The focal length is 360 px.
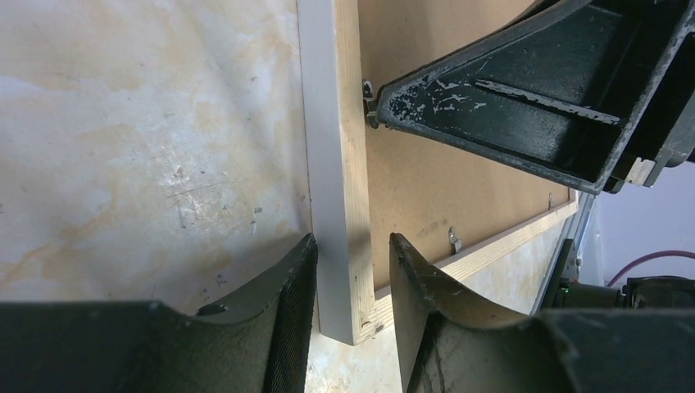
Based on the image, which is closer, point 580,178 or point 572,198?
point 580,178

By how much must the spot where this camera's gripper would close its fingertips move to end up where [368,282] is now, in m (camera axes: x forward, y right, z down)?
(0.005, 0.006, 0.018)

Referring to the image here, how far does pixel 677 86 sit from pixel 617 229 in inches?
27.05

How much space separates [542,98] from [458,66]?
0.030 metres

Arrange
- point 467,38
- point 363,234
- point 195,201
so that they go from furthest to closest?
point 467,38
point 363,234
point 195,201

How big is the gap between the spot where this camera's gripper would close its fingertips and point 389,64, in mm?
94

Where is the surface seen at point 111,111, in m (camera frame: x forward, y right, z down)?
(0.099, -0.069, -0.024)

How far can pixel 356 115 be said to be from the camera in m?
0.145

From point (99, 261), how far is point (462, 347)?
98 millimetres

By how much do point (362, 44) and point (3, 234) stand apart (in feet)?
0.474

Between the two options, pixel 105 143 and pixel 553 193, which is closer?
pixel 105 143

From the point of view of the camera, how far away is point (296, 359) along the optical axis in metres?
0.089

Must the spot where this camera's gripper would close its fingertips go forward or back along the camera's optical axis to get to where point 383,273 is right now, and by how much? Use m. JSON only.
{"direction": "forward", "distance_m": 0.032}

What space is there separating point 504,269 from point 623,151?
22.6 centimetres

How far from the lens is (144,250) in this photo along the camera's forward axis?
106 millimetres

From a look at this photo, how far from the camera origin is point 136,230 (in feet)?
0.343

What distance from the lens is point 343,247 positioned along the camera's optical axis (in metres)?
0.145

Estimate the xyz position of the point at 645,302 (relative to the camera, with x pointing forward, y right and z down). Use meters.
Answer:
(0.359, 0.300, 0.109)

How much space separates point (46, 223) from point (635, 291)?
48.6 cm

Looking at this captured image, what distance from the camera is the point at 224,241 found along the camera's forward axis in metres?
0.125

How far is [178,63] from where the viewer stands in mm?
113

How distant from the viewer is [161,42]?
10.9 centimetres

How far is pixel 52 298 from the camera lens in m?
0.090

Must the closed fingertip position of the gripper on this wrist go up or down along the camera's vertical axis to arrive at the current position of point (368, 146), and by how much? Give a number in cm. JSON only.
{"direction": "up", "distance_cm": 4.3}

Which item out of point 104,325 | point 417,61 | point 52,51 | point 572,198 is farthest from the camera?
point 572,198

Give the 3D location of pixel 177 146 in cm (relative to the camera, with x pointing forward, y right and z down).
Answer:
(11.3, -5.6, -1.6)
